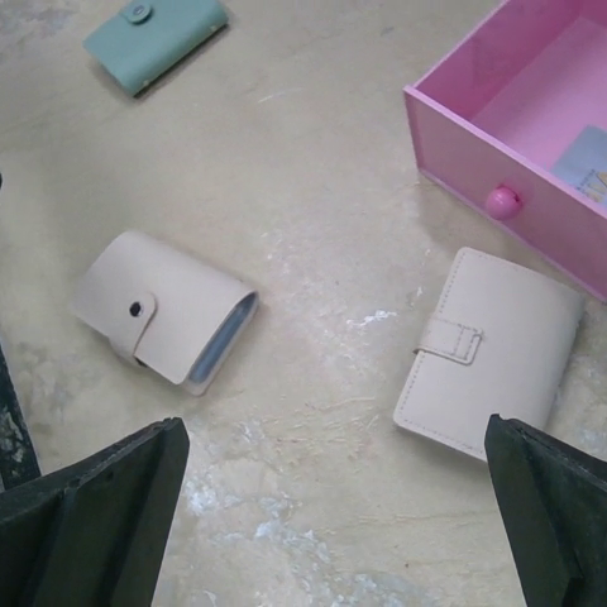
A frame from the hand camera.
The width across the pale card holder located at (x=500, y=331) works out to 3.0in.
The pink bin located at (x=563, y=66) has a depth from the camera of 14.7in.
The depth of the pale card holder located at (x=500, y=331) is 11.3in.
